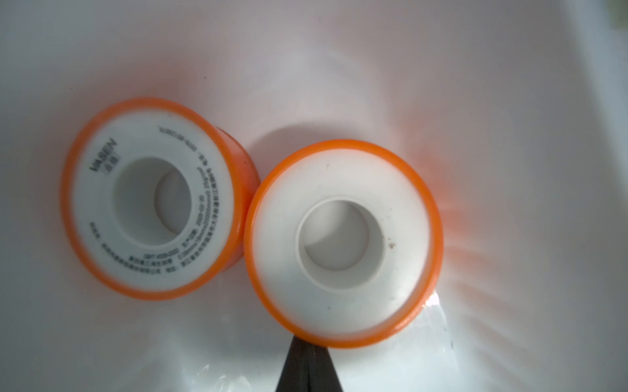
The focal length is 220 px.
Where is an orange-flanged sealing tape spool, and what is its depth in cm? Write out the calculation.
Location: (147, 142)
Edge pixels: (132, 296), (178, 104)
Size in the image = √((178 - 132)² + (296 - 104)²) = 197 px
Real size ≈ 6.9 cm
Distance = focal length × real size / size in the image = 220 × 6.9 / 197 = 7.7 cm
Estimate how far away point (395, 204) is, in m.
0.079
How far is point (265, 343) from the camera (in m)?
0.108
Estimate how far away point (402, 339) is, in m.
0.105
